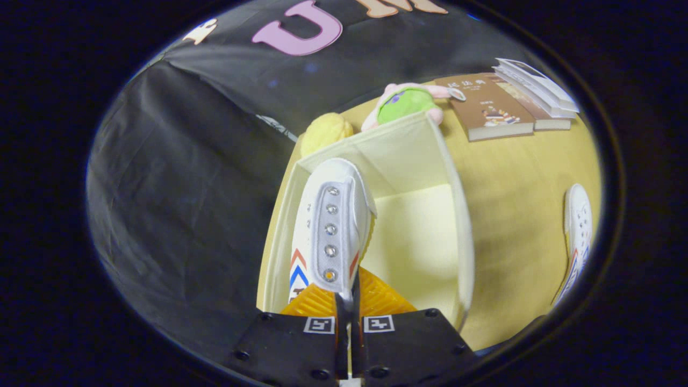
Quick one: pixel (432, 300) nearer the lens than pixel (290, 76)? True or false? true
Tell me which of pixel (324, 249) and pixel (259, 129) is more distant from the lens. pixel (259, 129)
What's the distance between pixel (432, 300) and pixel (348, 252)? A rough figure will do. 8 inches
What's the camera's distance to pixel (348, 252)? A rough figure will do. 4 inches
For this image, determine the depth of pixel (353, 109). A rough figure will do. 22 inches
Range to pixel (238, 243)? A rough figure will do. 21 inches
